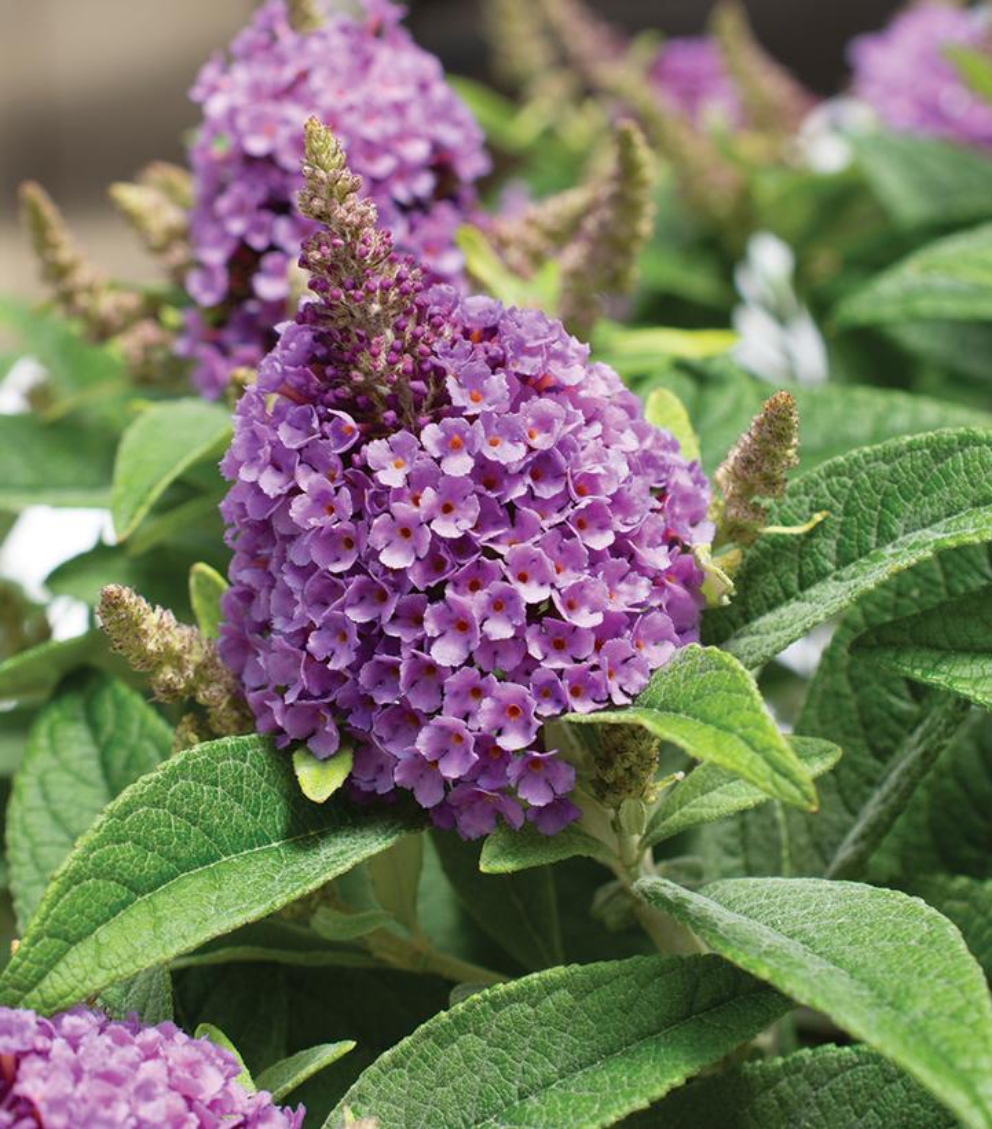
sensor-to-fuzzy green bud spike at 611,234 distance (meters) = 0.427
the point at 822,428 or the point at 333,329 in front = point at 333,329
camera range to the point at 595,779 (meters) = 0.329
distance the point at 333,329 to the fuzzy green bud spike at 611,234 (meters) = 0.113
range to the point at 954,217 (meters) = 0.533
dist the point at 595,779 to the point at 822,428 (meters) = 0.121
